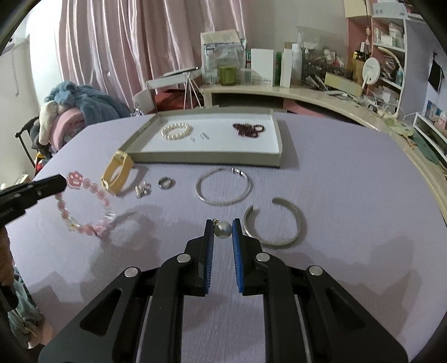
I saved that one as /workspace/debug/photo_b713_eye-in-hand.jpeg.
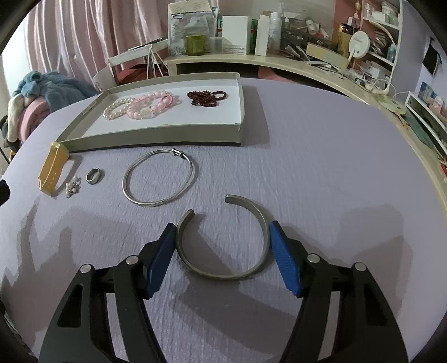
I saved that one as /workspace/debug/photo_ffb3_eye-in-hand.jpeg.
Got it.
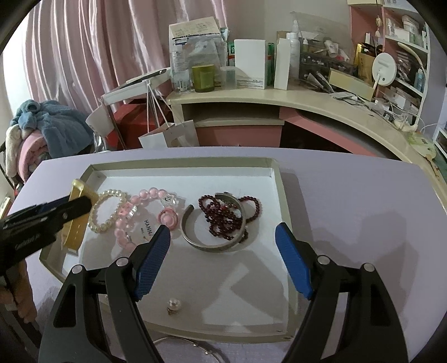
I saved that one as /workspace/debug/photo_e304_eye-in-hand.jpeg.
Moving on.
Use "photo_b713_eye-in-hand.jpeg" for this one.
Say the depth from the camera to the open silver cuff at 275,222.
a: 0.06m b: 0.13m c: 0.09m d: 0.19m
d
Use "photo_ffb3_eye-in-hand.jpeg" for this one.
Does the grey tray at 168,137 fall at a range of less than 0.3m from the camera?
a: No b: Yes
b
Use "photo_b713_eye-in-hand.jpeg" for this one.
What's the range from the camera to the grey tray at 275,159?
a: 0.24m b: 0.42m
a
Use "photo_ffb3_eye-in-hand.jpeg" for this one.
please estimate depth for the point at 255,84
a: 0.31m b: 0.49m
a
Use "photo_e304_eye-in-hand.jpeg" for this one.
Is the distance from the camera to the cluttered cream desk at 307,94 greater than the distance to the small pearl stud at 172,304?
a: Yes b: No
a
